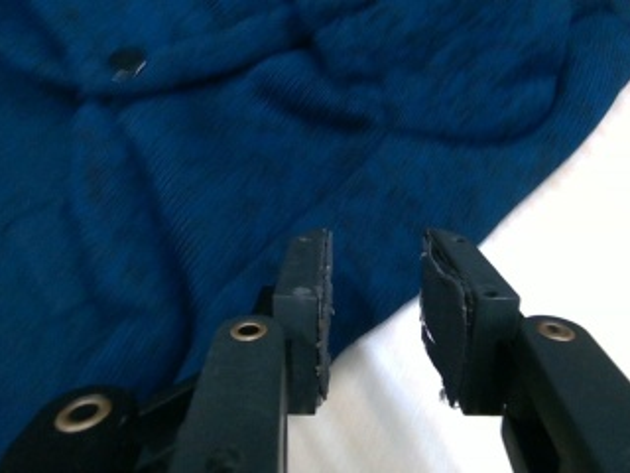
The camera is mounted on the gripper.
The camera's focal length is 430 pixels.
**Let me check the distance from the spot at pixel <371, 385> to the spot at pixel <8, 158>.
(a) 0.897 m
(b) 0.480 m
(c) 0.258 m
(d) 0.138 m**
d

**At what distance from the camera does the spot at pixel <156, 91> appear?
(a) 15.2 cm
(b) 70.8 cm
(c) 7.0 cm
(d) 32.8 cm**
a

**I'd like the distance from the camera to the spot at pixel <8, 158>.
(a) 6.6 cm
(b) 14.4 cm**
b

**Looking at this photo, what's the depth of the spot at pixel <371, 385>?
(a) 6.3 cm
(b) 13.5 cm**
b

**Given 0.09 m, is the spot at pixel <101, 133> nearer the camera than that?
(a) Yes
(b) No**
b

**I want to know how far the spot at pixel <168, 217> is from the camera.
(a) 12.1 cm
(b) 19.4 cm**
a

